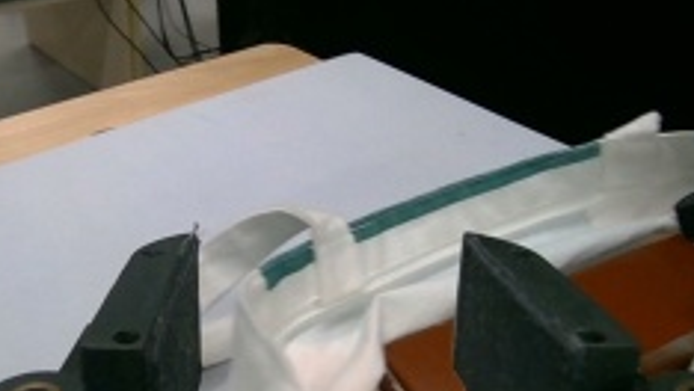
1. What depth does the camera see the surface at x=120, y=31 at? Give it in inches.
59.0 in.
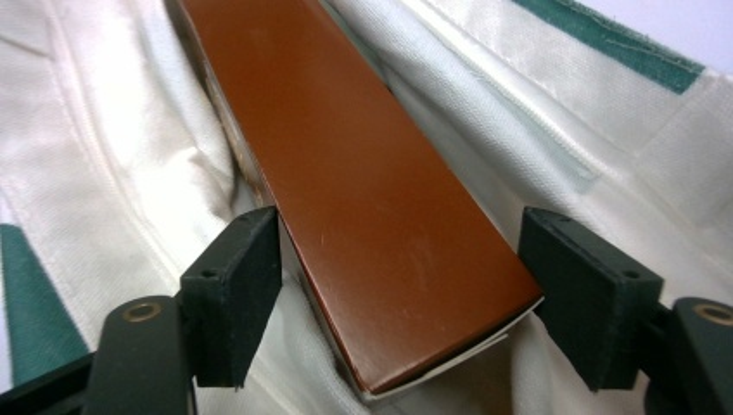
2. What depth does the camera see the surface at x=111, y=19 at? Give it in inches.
7.4 in.
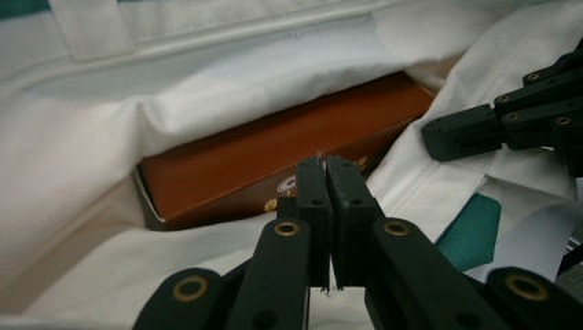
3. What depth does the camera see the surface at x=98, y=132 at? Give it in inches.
5.4 in.
